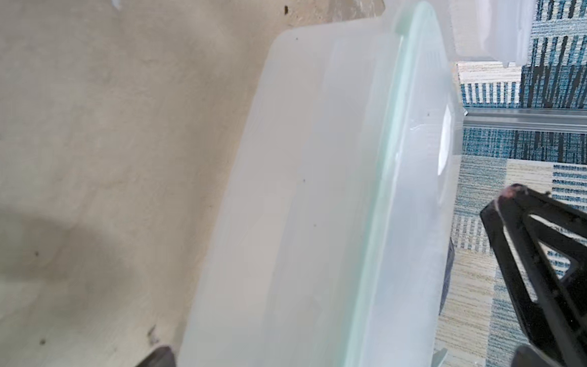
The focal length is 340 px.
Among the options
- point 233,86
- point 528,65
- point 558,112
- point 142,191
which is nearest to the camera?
point 142,191

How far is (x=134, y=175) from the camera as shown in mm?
116

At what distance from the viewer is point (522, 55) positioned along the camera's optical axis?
232mm

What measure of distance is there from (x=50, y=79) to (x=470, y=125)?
0.773m

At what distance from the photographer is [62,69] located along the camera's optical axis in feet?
0.320

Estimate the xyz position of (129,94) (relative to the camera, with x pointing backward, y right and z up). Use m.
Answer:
(-0.112, -0.048, 0.026)

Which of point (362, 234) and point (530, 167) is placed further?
point (530, 167)

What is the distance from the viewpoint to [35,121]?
9.5cm

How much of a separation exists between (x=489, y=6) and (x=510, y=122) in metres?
0.561

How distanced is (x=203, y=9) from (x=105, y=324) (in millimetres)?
103

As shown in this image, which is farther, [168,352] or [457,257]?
[457,257]

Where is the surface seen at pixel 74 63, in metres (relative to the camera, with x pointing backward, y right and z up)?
(-0.099, -0.057, 0.030)

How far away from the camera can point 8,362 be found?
9.7cm

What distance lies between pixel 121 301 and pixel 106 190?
34mm

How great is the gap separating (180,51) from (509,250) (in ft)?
0.599

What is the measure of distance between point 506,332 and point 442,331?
112 mm

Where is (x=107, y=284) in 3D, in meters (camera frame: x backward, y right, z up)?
(-0.114, -0.054, -0.028)

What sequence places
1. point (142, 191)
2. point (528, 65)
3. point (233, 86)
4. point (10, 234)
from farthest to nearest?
point (528, 65)
point (233, 86)
point (142, 191)
point (10, 234)

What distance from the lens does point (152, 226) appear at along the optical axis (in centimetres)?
12.3

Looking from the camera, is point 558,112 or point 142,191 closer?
point 142,191

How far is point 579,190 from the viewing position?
56.6cm

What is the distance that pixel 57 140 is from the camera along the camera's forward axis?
0.099 meters

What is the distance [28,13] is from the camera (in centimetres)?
9.1
